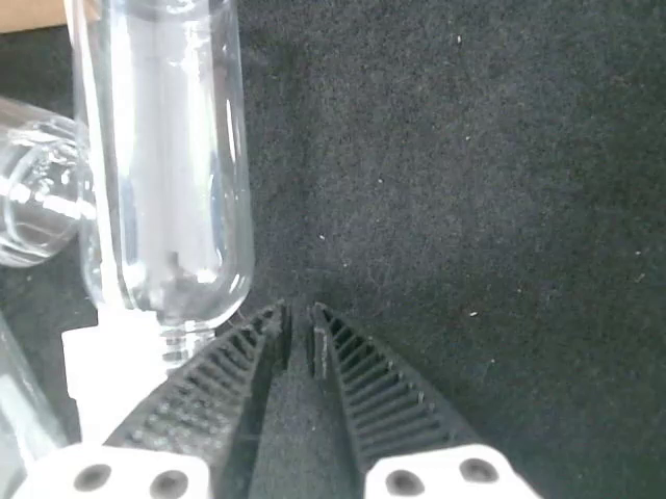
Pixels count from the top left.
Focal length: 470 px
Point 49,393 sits 6.3 in from the camera.
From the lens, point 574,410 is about 5.8 in away.
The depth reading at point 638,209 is 5.8 in.
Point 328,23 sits 6.2 in from the camera.
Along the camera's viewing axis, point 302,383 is 6.3 in out.
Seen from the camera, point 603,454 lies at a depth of 5.8 in.
